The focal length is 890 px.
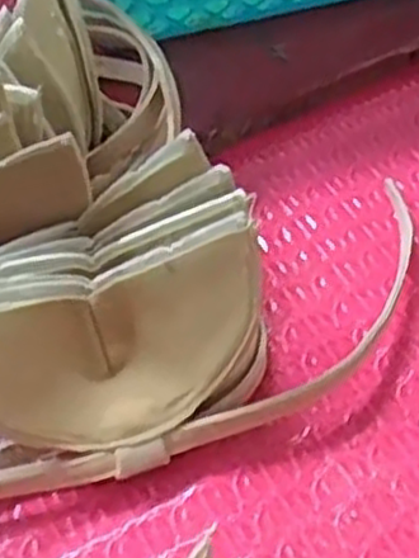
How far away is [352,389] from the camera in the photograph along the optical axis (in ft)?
1.223

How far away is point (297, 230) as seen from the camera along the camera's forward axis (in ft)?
1.396

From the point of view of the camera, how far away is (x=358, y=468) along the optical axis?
1.162 feet

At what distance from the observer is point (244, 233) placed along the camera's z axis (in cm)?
31.4

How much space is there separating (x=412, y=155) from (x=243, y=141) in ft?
0.293

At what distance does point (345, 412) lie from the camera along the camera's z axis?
0.368 m

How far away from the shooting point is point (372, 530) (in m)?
0.338

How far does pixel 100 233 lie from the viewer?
35.4 centimetres

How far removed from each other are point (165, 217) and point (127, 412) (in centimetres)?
7.6

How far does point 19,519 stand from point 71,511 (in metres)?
0.019

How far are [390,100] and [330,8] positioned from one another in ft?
0.207

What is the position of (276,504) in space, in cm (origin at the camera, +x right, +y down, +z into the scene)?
(2.6, 8.6, 34.6)

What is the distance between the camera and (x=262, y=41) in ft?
1.573

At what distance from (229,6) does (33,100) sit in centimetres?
16.1

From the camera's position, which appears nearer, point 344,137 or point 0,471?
point 0,471

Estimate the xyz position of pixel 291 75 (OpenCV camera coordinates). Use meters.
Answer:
(0.045, -0.112, 0.477)

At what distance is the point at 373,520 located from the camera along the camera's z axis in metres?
0.341

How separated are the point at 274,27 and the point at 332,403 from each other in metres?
0.220

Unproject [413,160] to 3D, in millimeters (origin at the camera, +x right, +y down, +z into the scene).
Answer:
(107, -62, 454)

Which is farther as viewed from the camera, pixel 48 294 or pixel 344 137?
pixel 344 137
